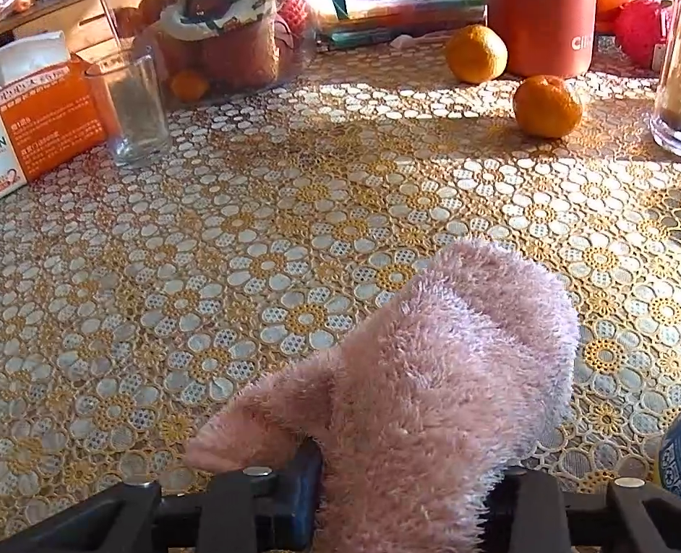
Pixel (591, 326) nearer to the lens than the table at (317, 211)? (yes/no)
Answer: Yes
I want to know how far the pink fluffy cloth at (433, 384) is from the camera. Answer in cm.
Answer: 10.7 cm
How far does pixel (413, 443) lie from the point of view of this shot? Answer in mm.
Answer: 101 mm
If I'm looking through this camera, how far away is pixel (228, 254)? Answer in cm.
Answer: 29.0 cm
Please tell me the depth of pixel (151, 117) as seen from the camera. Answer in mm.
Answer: 367 mm
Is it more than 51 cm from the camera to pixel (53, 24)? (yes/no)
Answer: Yes
